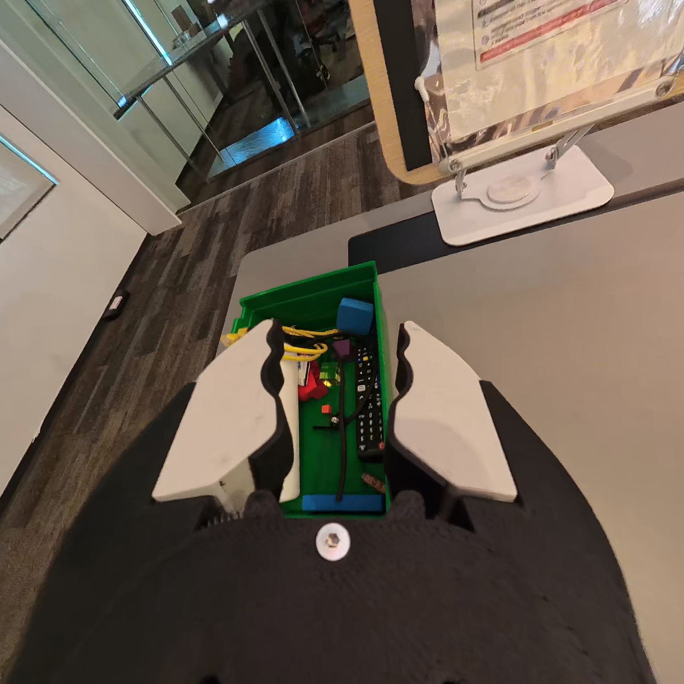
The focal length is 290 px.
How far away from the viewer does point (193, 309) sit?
202.3 cm

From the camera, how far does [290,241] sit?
2.099ft

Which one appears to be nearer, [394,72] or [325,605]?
[325,605]

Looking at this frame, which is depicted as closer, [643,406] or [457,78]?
[643,406]

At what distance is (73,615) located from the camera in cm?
4.4

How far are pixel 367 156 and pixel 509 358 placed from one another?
2276 millimetres

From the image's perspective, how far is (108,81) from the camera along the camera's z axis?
298.9 centimetres

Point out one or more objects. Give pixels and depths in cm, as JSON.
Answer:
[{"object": "green bin", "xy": [381, 369], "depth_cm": 28.6}]

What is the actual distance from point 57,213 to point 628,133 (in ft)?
10.992

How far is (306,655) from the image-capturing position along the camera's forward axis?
0.038 metres

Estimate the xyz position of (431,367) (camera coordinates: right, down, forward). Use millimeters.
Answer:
(30, 9, 97)

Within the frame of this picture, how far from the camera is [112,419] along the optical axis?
1.755m

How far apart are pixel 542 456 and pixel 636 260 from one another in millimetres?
426

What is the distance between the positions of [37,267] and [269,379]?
3.022 meters

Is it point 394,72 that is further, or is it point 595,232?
point 595,232

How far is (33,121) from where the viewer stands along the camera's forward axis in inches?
85.42

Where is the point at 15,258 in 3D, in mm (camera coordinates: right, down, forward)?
(-2267, -582, 1991)

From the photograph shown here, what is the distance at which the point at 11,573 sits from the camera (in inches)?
57.14
